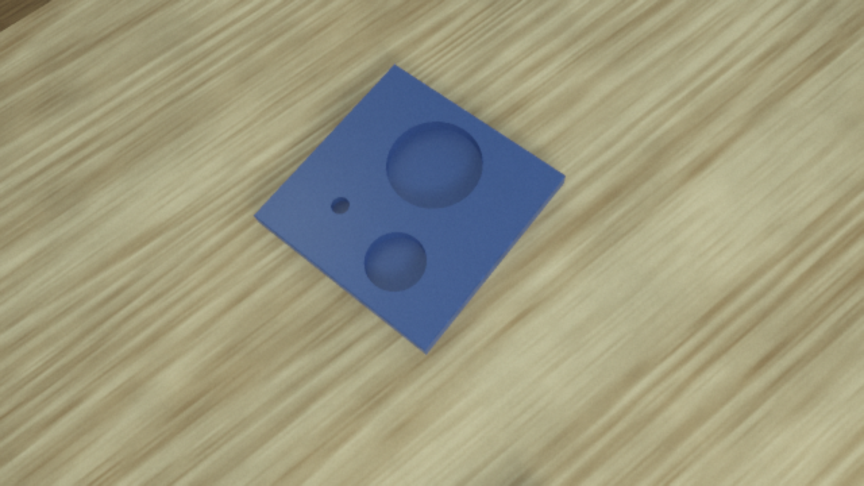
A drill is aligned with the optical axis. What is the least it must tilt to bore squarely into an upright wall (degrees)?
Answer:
69°.
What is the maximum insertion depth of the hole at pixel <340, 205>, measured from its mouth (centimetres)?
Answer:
0.4cm.
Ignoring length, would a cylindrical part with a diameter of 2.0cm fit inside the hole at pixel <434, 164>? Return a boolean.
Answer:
True
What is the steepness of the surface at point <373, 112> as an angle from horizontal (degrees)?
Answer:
0°.
